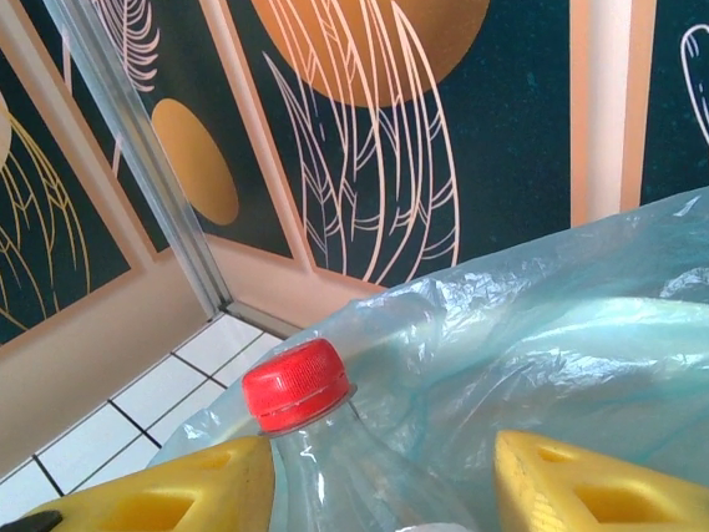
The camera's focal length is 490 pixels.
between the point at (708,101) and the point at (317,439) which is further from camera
The point at (708,101) is further away.

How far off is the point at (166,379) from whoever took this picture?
Roughly 67.0 centimetres.

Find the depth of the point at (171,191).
72.9 centimetres or so.

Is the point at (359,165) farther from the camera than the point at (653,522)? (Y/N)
Y

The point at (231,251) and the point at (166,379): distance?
It comes to 20.2 centimetres.

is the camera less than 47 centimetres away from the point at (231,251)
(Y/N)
N

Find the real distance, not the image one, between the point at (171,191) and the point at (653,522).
I'd say 74.7 centimetres.

